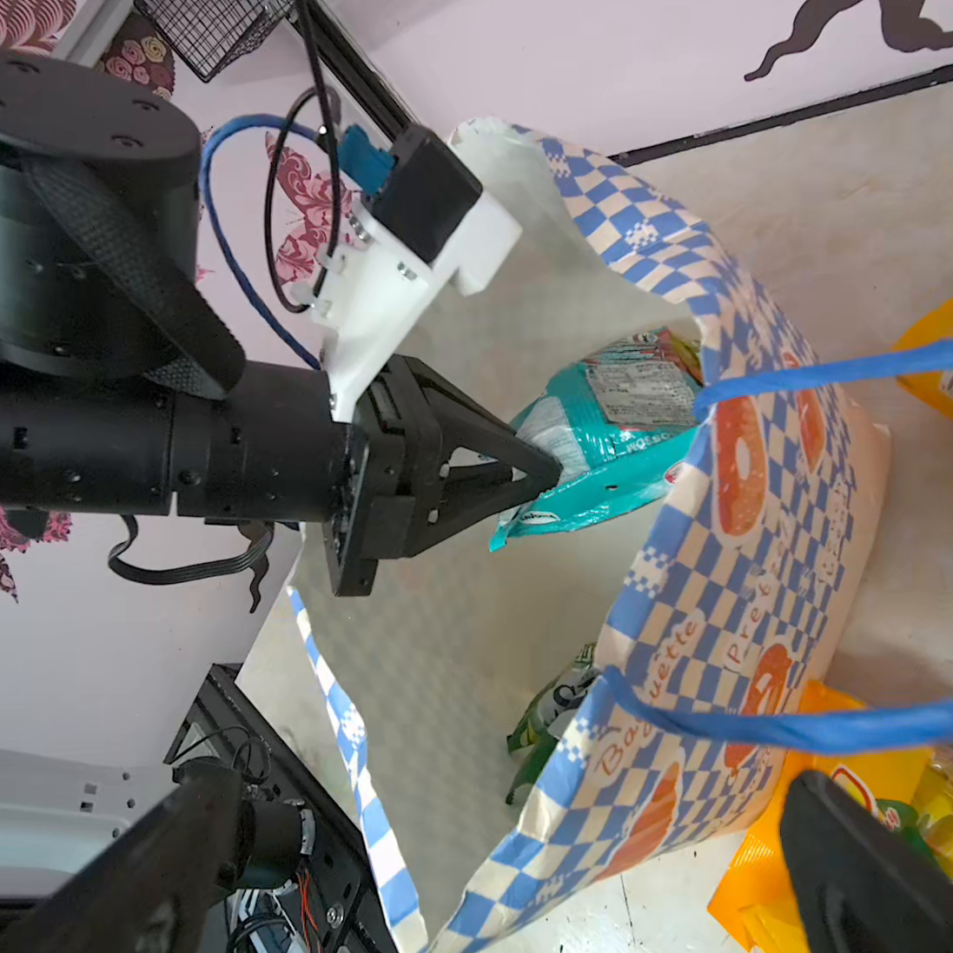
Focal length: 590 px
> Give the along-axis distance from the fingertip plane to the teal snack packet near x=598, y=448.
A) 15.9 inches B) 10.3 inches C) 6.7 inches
C
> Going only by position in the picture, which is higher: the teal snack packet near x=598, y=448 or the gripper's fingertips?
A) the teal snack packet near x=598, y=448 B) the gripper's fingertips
A
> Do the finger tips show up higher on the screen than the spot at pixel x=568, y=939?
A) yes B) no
A
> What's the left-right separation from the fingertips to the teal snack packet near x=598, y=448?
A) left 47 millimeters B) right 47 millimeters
B
